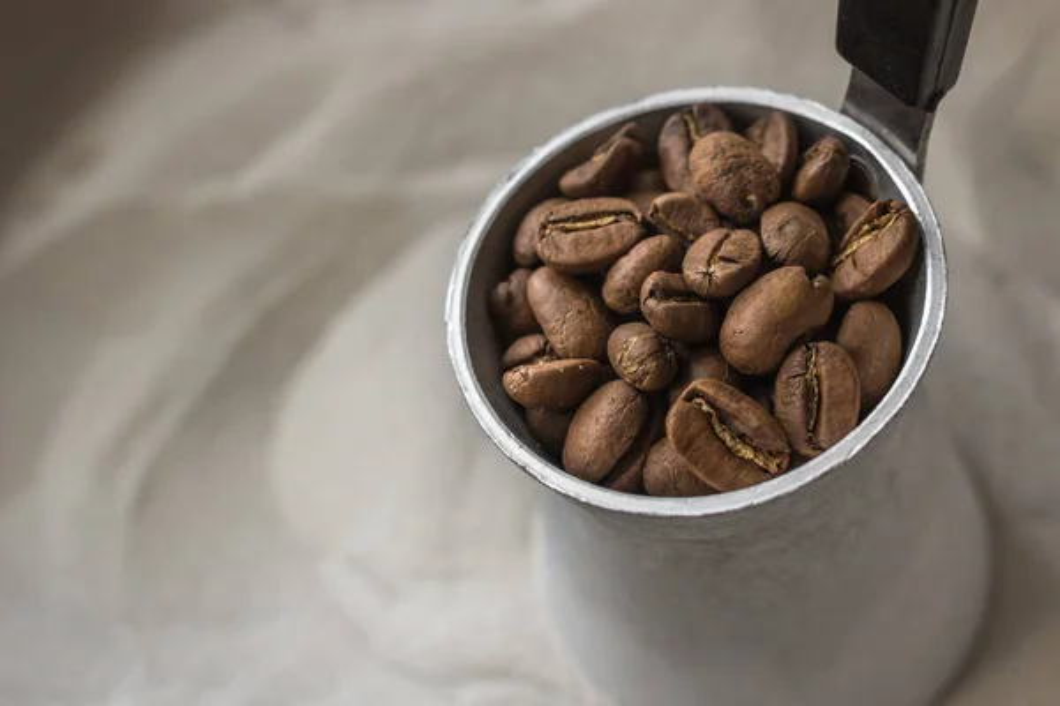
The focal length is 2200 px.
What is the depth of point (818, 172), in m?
0.22
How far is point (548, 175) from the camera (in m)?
0.24
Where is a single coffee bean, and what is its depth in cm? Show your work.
Position in the image: (726, 436)
Edge pixels: (675, 403), (779, 473)
Size in pixels = √((779 - 675)² + (473 - 403)²) = 125 px
Physical size ≈ 1.2 cm
Distance = focal length × physical size / size in pixels = 2200 × 1.2 / 125 = 21.1 cm
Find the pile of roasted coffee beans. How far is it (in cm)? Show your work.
Position in the image: (702, 306)
Edge pixels: (511, 398), (907, 207)
Size in pixels = √((907 - 511)² + (398 - 207)²) = 440 px
Physical size ≈ 4.4 cm
Distance = focal length × physical size / size in pixels = 2200 × 4.4 / 440 = 22.0 cm
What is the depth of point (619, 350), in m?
0.22
